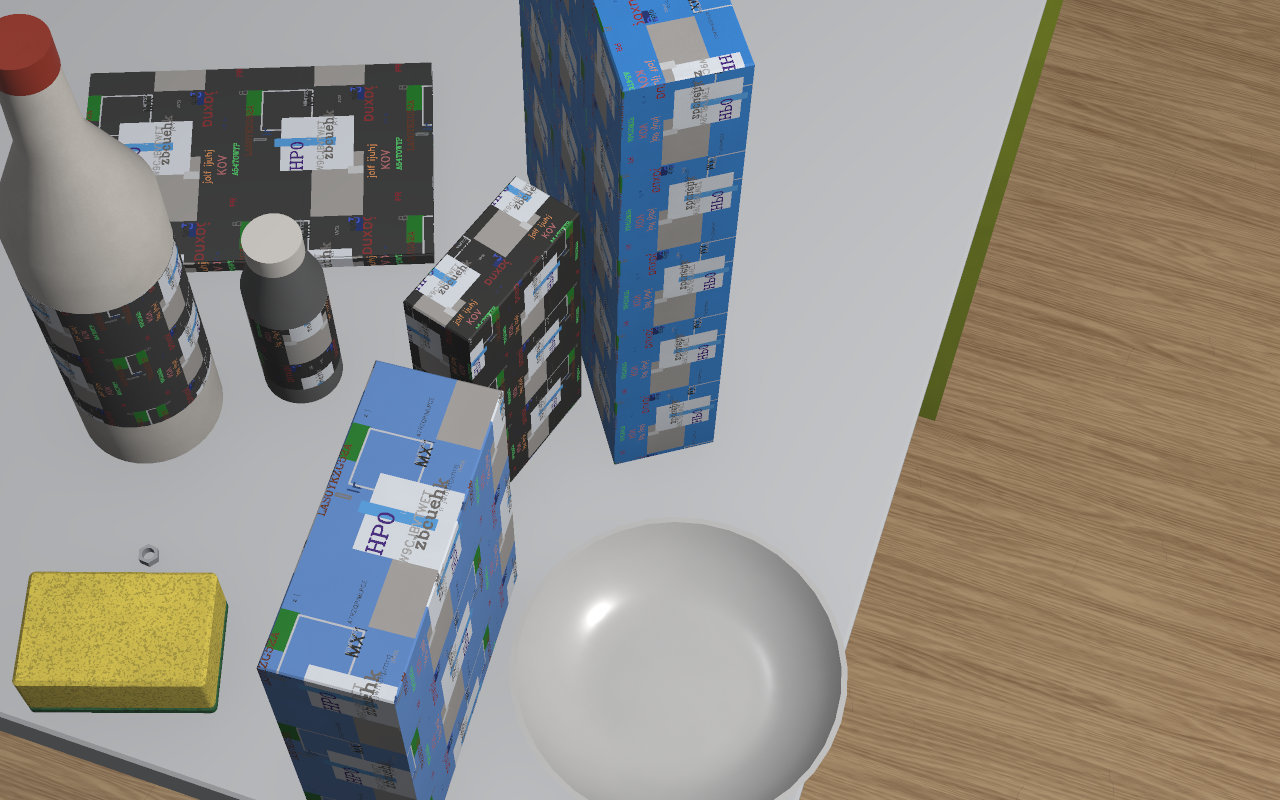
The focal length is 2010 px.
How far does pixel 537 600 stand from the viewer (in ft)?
3.303

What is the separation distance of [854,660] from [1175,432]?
1.320 ft

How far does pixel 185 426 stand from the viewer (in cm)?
105.7

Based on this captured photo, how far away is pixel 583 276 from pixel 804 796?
0.844m

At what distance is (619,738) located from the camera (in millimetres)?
997

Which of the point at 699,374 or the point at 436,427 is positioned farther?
the point at 699,374

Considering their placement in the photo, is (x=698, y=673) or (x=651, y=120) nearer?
(x=651, y=120)

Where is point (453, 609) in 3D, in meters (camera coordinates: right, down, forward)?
(-0.082, 0.092, 0.883)

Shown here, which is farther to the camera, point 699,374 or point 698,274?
point 699,374

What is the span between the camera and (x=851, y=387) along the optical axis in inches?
43.51

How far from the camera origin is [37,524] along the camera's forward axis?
105.3 centimetres

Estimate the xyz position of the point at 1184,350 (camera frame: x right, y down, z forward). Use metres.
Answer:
(0.539, -0.049, 1.985)

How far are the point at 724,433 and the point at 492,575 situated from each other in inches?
7.21

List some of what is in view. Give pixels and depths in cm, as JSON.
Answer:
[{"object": "bottle", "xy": [100, 264], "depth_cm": 91.3}]

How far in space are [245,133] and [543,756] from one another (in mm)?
428

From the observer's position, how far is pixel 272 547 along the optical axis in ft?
3.444

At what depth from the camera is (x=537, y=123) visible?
3.530 feet

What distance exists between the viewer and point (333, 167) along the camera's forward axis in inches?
45.69
